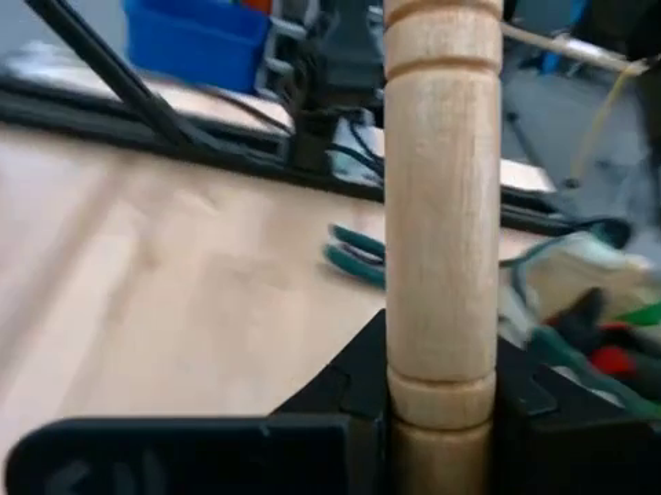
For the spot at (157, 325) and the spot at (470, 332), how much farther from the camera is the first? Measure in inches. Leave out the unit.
11.3
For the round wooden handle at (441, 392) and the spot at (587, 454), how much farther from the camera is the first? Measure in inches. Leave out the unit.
0.9
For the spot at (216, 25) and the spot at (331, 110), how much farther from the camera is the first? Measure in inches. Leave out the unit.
67.4
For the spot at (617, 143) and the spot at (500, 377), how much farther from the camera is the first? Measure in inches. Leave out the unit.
124.0
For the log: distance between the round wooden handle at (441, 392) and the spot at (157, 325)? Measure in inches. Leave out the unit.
12.8
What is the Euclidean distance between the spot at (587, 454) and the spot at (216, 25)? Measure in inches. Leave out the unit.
96.9
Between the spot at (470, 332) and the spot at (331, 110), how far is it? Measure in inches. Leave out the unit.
16.9
